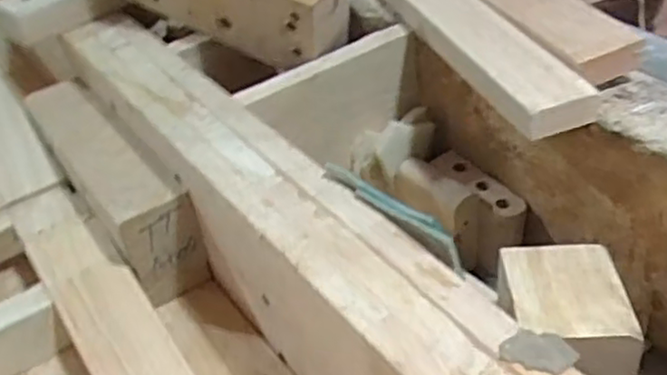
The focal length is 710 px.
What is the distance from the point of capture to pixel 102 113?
56.0cm

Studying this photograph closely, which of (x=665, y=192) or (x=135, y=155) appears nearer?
(x=665, y=192)

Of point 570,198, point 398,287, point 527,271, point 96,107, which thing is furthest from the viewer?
point 96,107

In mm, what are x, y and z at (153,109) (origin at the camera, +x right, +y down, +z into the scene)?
(-122, -53, 481)

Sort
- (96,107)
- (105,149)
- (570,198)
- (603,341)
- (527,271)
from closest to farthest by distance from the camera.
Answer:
(603,341) < (527,271) < (570,198) < (105,149) < (96,107)

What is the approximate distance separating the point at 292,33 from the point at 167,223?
16.1 centimetres

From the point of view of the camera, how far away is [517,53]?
17.30 inches

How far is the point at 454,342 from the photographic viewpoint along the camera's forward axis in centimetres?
30.1

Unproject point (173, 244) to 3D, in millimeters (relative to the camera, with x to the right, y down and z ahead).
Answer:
(-107, 38, 476)

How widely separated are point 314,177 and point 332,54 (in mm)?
140

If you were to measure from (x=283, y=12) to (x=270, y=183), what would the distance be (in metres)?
0.151

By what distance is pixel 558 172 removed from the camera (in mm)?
465

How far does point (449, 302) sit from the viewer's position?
317mm

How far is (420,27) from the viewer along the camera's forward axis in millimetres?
515

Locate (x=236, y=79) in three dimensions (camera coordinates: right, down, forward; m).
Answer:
(-0.079, -0.088, 0.576)

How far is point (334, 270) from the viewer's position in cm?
34.1

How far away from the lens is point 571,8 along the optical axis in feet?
1.532

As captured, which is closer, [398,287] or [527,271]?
[398,287]

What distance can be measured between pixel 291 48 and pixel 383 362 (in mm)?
284

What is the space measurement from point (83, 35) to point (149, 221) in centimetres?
21.8

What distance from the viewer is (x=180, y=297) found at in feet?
1.621

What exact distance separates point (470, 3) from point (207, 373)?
1.017 feet

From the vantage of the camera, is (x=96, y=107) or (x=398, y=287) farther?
(x=96, y=107)
